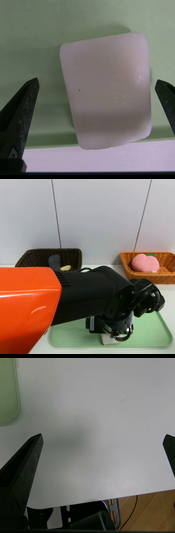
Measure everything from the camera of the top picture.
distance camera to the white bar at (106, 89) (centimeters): 10.8
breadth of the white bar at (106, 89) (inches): 2.3
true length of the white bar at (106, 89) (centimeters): 8.2
